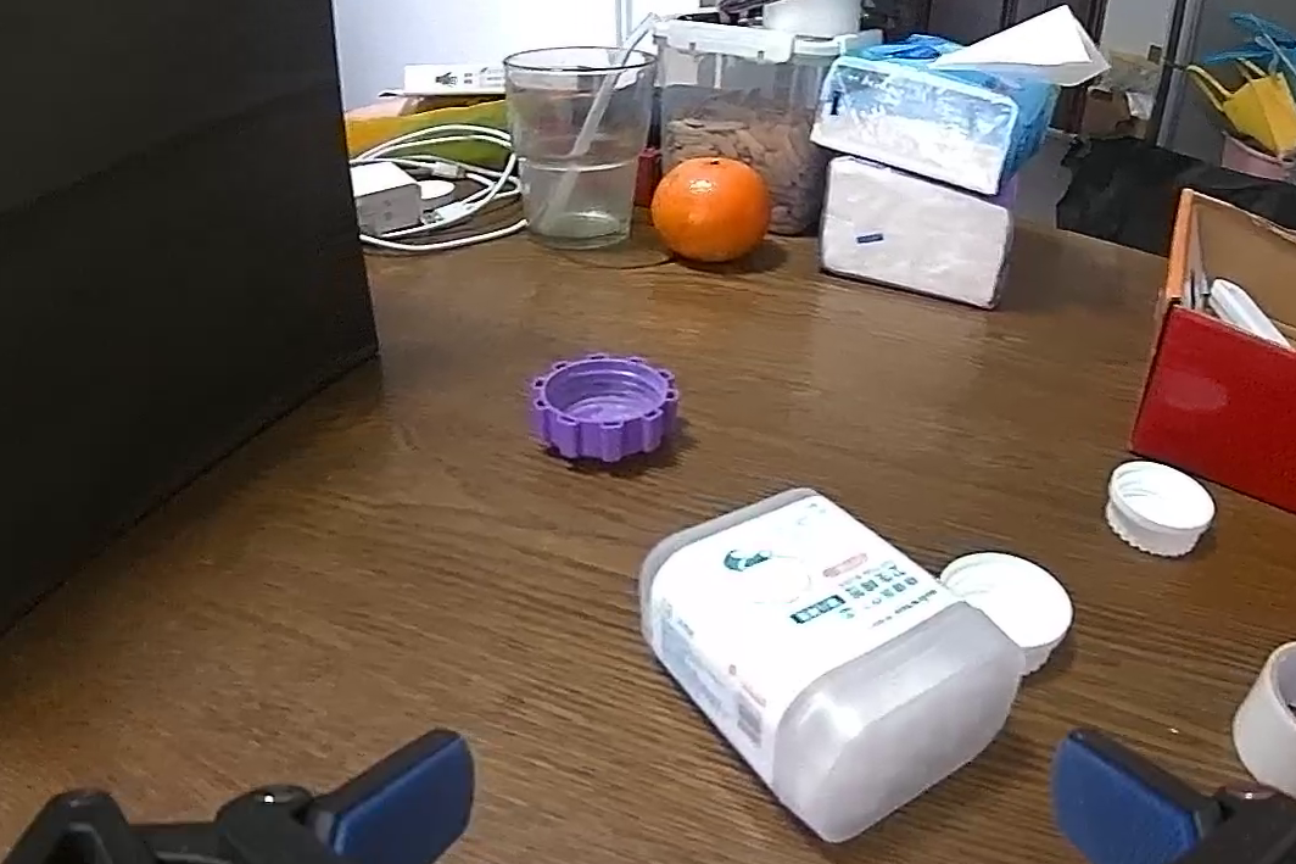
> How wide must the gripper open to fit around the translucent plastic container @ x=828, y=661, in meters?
Roughly 0.091 meters
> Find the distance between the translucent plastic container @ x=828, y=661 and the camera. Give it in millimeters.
Roughly 206 millimeters
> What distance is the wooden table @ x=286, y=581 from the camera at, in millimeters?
Roughly 271 millimeters
